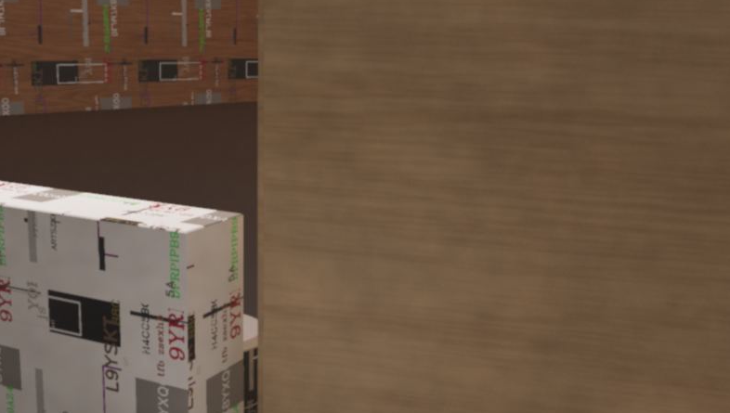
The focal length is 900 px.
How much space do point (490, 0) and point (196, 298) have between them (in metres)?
0.21

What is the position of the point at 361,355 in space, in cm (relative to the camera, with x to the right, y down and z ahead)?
(-0.2, 7.8, 46.5)

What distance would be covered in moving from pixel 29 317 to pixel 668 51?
0.36 meters

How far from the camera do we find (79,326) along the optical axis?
485mm

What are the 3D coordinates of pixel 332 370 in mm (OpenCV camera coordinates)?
(-17, 86, 471)

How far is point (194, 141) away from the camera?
2.23 m

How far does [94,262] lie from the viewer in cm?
47.3

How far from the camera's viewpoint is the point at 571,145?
1.367ft

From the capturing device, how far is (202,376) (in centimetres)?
46.9

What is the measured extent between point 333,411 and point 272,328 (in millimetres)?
55

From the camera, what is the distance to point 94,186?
5.289 feet

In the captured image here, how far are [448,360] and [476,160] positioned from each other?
0.10 metres

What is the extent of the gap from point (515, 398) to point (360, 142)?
5.88 inches

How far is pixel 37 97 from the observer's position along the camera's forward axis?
2.78 metres

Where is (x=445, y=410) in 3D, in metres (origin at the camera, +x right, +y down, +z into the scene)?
(0.041, 0.104, 0.458)

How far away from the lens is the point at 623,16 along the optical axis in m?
0.40

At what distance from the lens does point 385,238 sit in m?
0.45

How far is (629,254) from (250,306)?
0.59 m
